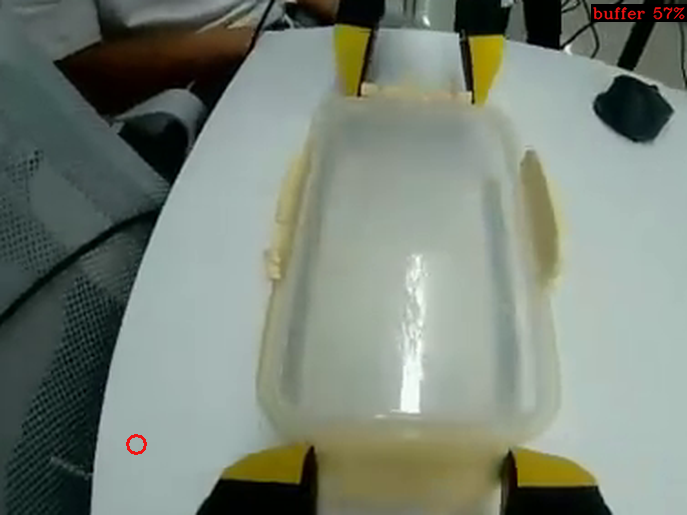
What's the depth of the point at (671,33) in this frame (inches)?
77.0 in

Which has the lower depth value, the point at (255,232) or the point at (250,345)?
the point at (250,345)

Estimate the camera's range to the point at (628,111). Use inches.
9.2 in

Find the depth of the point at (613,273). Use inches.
7.2 in

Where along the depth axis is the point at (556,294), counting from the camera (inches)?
7.1 in

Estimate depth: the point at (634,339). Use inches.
6.4 in

